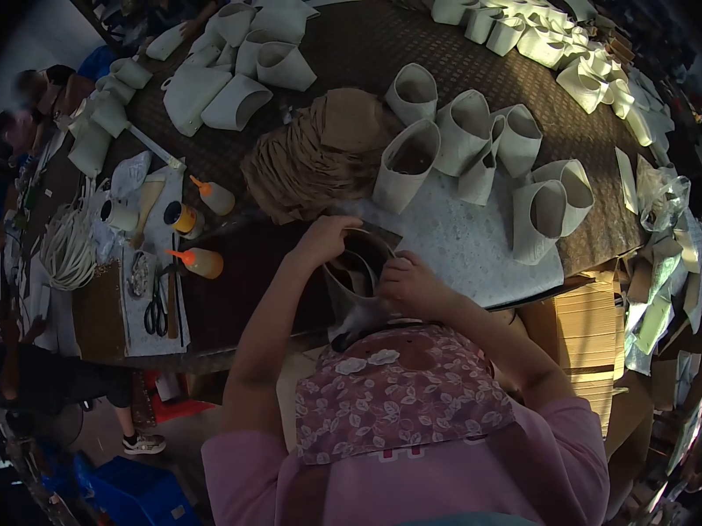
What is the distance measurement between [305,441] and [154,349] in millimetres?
693

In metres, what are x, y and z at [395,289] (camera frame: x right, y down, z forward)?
(0.067, 0.040, 0.408)

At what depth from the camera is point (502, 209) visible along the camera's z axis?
63.1cm

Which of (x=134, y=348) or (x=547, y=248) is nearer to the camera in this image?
(x=547, y=248)

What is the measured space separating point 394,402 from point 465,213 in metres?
0.545

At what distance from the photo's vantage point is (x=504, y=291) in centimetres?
59.8

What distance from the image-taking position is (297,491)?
170mm

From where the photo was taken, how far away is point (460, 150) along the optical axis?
0.520m

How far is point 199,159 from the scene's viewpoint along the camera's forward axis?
0.704 meters

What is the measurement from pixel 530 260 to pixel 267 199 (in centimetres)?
65.1

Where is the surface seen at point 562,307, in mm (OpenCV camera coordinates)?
(817, 163, 800)

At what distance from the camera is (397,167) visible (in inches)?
25.16

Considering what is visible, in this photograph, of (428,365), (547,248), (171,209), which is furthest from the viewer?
(171,209)

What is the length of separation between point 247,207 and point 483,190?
58.6 centimetres

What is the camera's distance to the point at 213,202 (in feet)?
1.957

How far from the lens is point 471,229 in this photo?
0.629m

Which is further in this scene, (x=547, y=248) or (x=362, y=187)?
(x=362, y=187)

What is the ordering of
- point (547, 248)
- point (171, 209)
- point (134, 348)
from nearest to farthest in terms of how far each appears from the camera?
point (547, 248), point (171, 209), point (134, 348)

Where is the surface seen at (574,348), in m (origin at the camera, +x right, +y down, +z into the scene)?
(0.871, 0.325, 0.744)

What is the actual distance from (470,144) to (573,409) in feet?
1.714

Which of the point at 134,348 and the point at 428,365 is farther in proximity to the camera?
the point at 134,348

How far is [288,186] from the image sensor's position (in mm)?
586

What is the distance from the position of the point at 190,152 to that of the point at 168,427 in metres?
1.491
